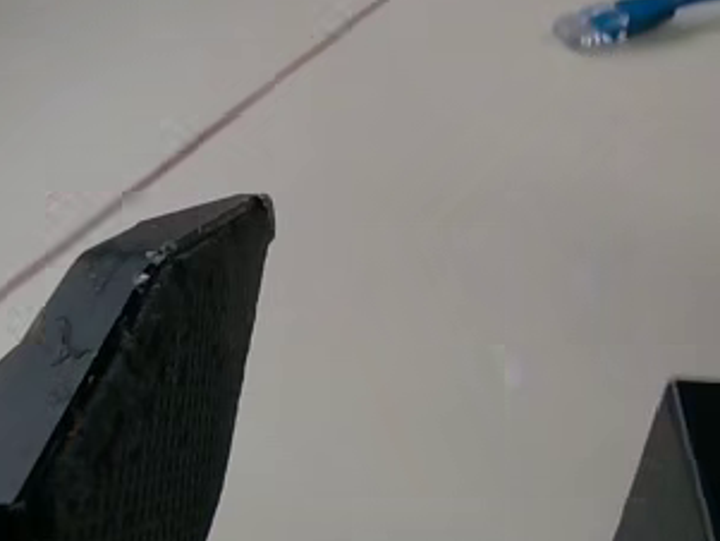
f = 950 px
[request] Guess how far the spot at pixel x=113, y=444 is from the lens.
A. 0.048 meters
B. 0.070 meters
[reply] B
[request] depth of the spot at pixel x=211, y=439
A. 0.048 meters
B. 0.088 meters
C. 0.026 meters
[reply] B
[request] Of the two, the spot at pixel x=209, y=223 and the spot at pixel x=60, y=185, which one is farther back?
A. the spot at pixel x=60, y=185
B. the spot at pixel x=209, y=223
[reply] A
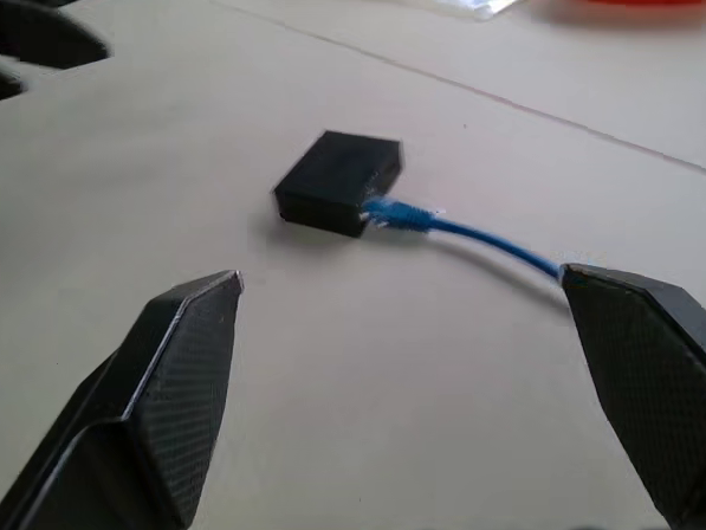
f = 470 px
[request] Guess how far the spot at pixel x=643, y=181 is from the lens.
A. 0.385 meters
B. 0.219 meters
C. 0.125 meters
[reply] B
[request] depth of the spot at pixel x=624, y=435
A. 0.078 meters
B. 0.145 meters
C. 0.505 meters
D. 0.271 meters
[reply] A
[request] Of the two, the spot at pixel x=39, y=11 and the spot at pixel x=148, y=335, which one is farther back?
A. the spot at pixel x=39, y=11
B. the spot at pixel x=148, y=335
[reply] A
